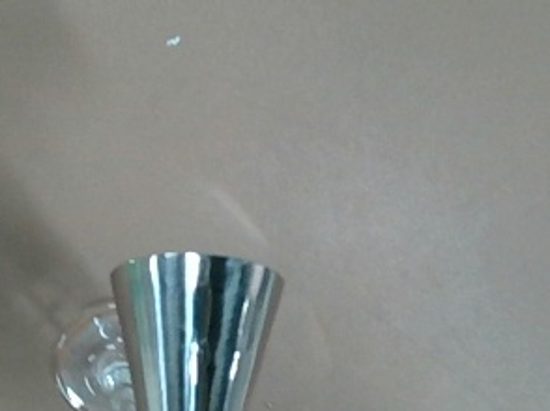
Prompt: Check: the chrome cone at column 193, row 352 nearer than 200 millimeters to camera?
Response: yes

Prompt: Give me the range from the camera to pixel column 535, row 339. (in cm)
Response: Maybe 38.3 centimeters.

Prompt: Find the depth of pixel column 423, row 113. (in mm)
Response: It's roughly 335 millimeters from the lens.

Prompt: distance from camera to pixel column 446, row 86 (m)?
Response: Roughly 0.333 meters.

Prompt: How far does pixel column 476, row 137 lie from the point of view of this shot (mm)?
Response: Somewhere near 343 millimeters.

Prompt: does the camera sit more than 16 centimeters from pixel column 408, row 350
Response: yes

